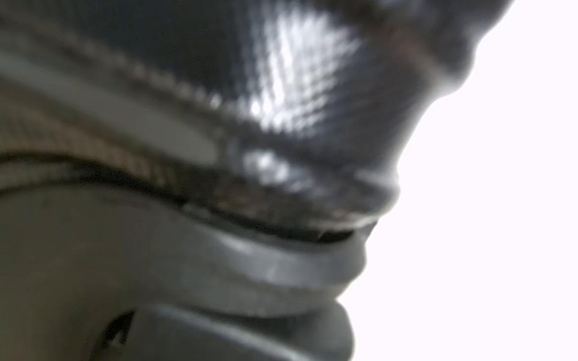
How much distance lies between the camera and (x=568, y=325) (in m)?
0.283

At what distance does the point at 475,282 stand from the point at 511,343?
0.063m

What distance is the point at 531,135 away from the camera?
0.249 m

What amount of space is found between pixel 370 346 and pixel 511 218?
142 mm

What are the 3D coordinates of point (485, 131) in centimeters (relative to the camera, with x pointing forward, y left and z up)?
(24.7, -13.1, 3.0)

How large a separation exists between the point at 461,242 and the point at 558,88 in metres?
0.110

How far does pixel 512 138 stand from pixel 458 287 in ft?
0.359

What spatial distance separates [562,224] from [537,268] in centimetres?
3.5

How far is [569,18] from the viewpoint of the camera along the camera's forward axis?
0.233 m

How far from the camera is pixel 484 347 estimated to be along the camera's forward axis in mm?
287

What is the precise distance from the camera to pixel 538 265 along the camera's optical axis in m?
0.271

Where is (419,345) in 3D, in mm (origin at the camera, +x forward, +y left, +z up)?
(286, -107, -131)

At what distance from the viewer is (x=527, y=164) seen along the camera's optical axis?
25.3 centimetres

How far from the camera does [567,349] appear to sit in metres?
0.288

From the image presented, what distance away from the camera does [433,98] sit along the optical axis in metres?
0.069

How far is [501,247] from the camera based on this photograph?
0.267 meters

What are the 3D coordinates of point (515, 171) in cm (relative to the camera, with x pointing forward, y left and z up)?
(25.4, -15.5, 0.4)
